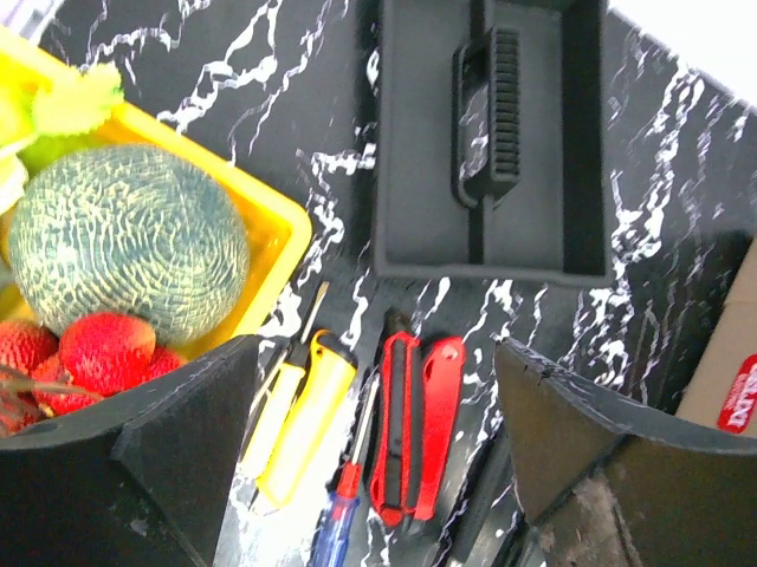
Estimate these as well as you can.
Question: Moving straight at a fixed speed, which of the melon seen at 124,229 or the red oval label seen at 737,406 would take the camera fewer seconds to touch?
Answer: the melon

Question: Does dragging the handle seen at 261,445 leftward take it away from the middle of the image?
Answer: yes

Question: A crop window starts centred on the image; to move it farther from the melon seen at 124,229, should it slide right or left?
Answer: right

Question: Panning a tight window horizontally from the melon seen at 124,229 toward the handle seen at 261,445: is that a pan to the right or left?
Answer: right

